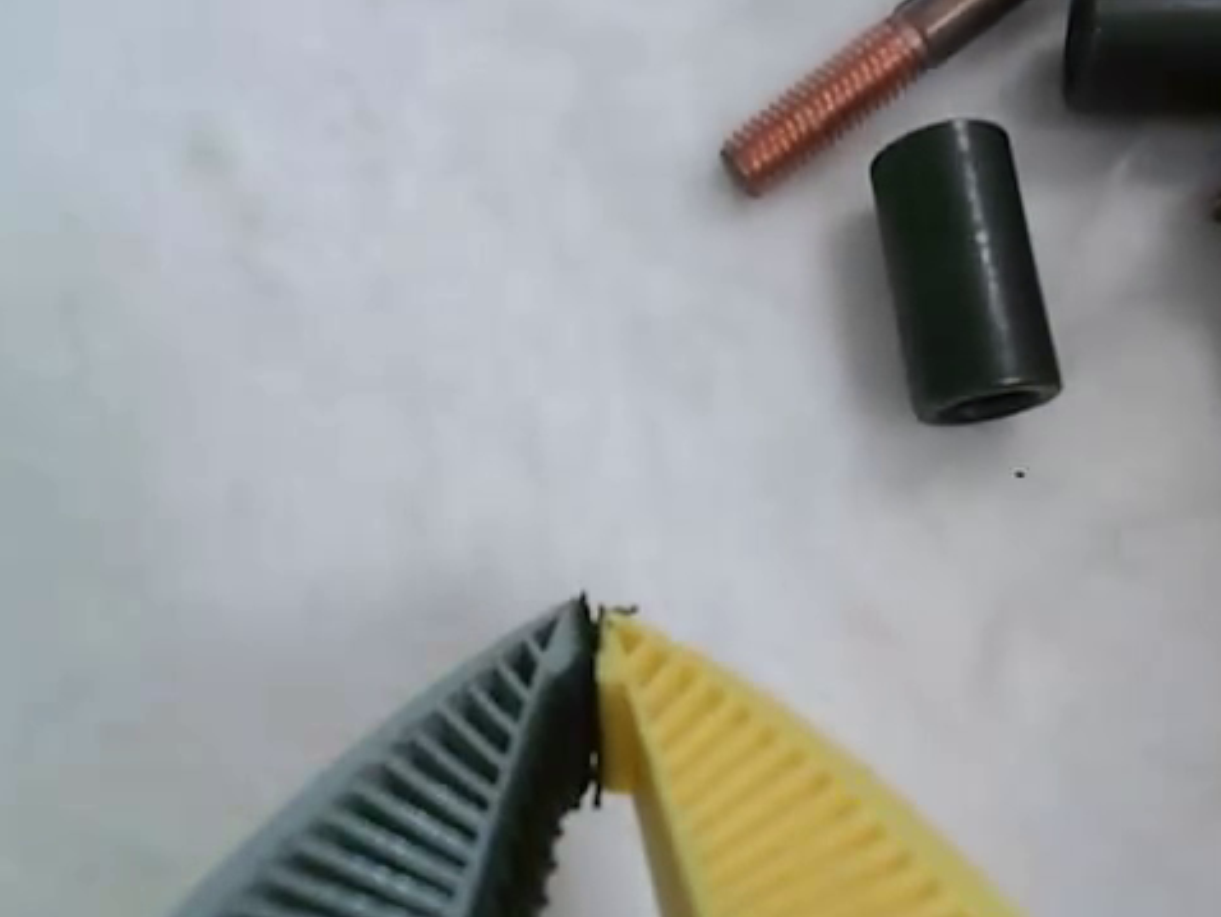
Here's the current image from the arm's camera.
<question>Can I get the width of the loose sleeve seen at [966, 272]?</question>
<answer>About 1.8 centimetres.</answer>
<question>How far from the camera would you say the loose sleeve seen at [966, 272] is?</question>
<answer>About 14.0 centimetres.</answer>
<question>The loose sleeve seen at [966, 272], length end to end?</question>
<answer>About 3.7 centimetres.</answer>
